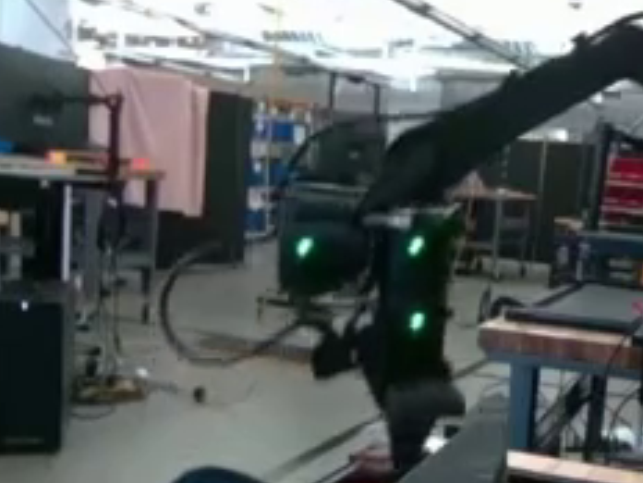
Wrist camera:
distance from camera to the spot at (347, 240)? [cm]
70
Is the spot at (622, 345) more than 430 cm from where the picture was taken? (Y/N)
N.
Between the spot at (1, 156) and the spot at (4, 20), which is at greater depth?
spot at (4, 20)
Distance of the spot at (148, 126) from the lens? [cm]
565
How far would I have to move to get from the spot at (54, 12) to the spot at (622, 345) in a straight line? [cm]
481
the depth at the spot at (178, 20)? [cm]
577
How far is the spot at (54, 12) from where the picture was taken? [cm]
580
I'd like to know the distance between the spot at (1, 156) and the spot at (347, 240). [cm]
387
